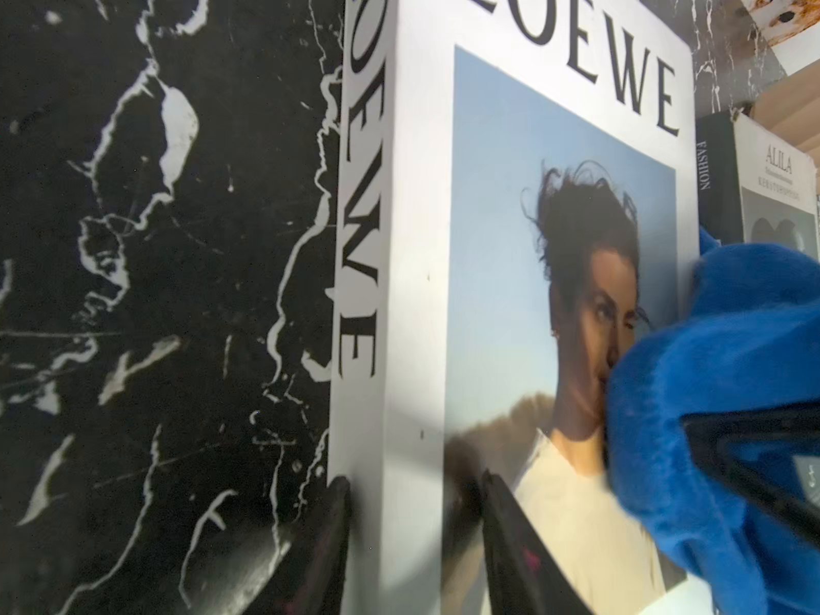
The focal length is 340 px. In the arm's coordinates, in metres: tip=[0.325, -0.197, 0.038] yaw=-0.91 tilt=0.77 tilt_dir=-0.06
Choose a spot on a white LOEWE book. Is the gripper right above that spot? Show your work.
White LOEWE book: pixel (519, 216)
Spot straight below the gripper: (421, 495)
Error right in the picture: about 0.030 m
Error up in the picture: about 0.076 m
Picture right, in the arm's axes = (cos(yaw), sin(yaw)) = (cos(-0.91), sin(-0.91)) = (0.614, -0.790)
Picture up, in the arm's axes = (-sin(yaw), cos(yaw)) = (0.790, 0.614)
Move = error right * picture right + error up * picture up = 0.030 * (0.614, -0.790) + 0.076 * (0.790, 0.614) = (0.078, 0.023) m
Goal = tip + move = (0.325, -0.197) + (0.078, 0.023) = (0.403, -0.174) m
Distance to move = sqrt(0.078^2 + 0.023^2) = 0.081 m
Lined up (within 0.02 m)? 0.081 >= 0.02, so no
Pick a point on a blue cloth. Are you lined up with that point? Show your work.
Blue cloth: pixel (779, 340)
Spot straight below the gripper: (421, 495)
Error right in the picture: about 0.110 m
Error up in the picture: about 0.039 m
Picture right, in the arm's axes = (cos(yaw), sin(yaw)) = (cos(-0.91), sin(-0.91)) = (0.614, -0.790)
Picture up, in the arm's axes = (-sin(yaw), cos(yaw)) = (0.790, 0.614)
Move = error right * picture right + error up * picture up = 0.110 * (0.614, -0.790) + 0.039 * (0.790, 0.614) = (0.098, -0.063) m
Goal = tip + move = (0.325, -0.197) + (0.098, -0.063) = (0.423, -0.260) m
Distance to move = sqrt(0.098^2 + (-0.063)^2) = 0.117 m
Lined up (within 0.02 m)? 0.117 >= 0.02, so no
